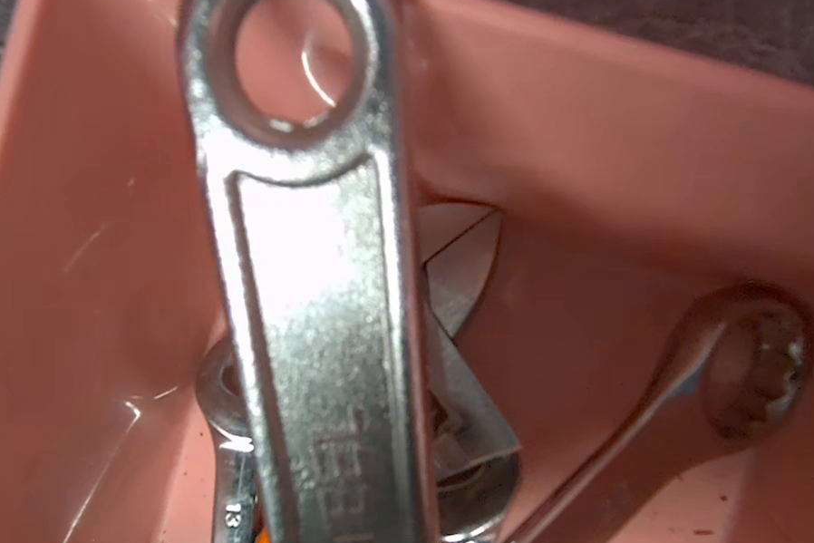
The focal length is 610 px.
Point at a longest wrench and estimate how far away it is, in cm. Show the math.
Position in the image: (331, 353)
Edges: (246, 408), (424, 390)
Span in the image = √((424 − 246)² + (408 − 390)²) = 179 px
Real span ≈ 2.4 cm
Distance from the camera = focal length × real span / span in the image = 610 × 2.4 / 179 = 8.2 cm
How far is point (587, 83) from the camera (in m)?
0.082
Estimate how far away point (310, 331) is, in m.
0.079
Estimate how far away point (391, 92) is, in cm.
7.1
